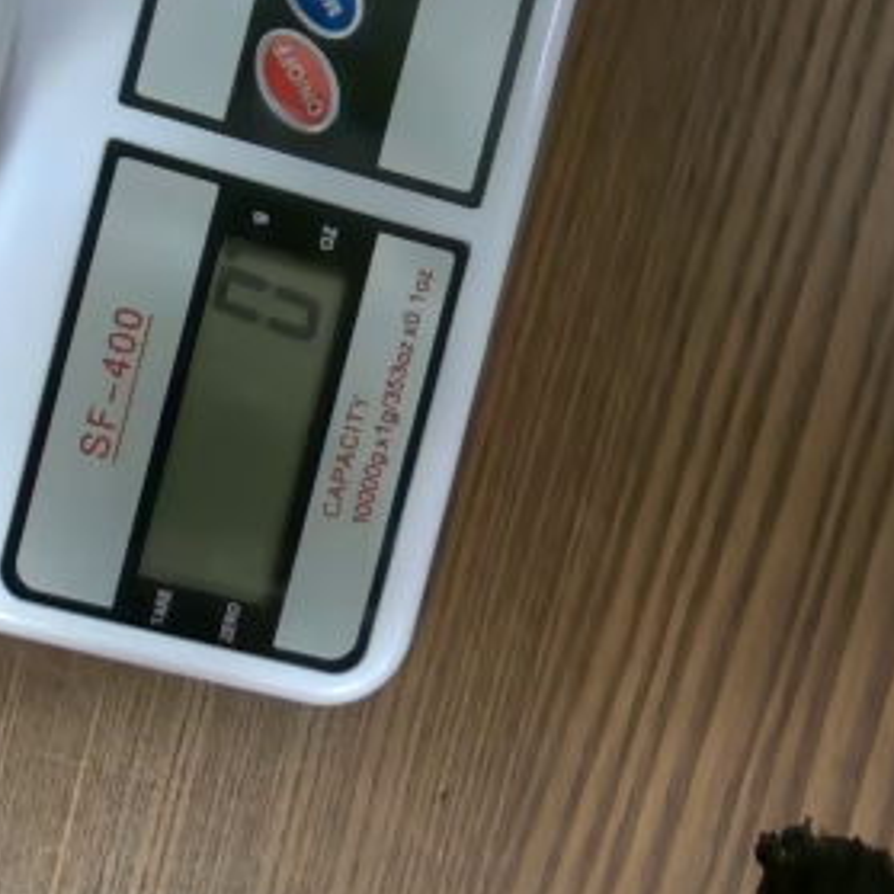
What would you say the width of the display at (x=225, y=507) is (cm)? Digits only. 1.9
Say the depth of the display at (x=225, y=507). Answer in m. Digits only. 0.155
